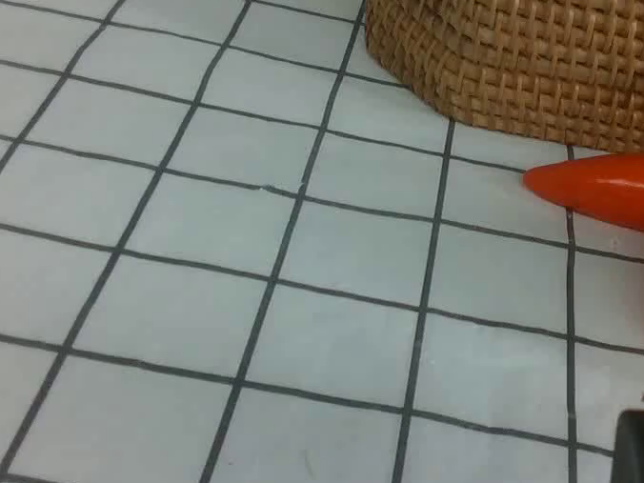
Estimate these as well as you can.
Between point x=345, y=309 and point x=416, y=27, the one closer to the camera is point x=345, y=309.
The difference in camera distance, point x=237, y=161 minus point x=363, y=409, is 6.8 cm.
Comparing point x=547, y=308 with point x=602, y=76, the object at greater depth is point x=602, y=76.
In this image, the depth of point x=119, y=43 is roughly 34.8 cm.
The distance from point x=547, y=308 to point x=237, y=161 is 11.8 cm.
